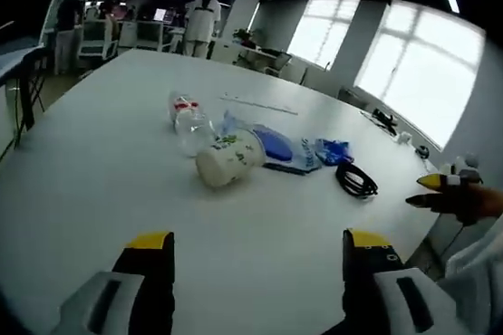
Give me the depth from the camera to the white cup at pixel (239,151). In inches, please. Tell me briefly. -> 10.0 inches or so.
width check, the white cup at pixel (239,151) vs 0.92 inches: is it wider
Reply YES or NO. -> YES
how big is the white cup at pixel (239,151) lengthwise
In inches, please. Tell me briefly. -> 3.9 inches end to end.
